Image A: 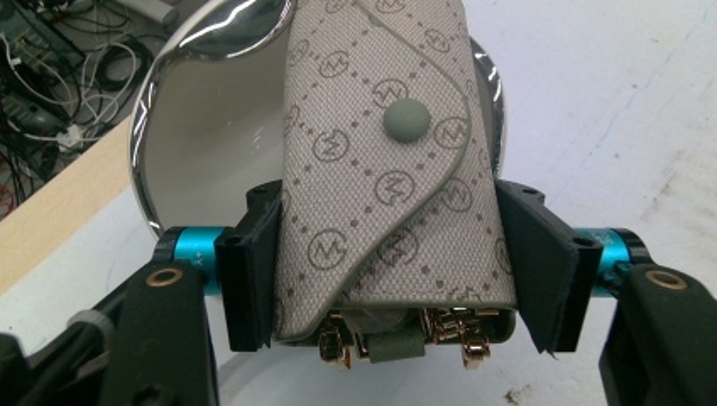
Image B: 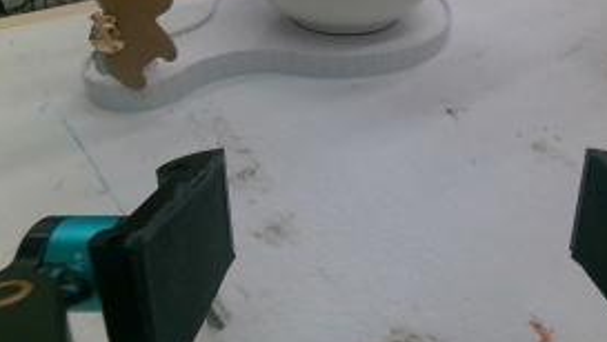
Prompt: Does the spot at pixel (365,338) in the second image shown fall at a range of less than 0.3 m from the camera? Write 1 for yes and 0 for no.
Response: 1

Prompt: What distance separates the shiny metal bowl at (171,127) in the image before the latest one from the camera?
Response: Around 0.132 m.

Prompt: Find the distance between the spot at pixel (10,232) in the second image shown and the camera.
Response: Around 0.206 m.

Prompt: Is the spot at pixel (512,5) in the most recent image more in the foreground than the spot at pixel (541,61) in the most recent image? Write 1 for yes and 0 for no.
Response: 0

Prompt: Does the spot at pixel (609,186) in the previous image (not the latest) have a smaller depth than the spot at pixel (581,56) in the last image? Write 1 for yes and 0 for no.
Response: 1

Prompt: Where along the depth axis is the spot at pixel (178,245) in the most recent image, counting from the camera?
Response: Around 0.080 m.

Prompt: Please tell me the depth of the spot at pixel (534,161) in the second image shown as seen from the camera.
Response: Around 0.229 m.

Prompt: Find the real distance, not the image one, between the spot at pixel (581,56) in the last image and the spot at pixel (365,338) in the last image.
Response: Around 0.266 m.

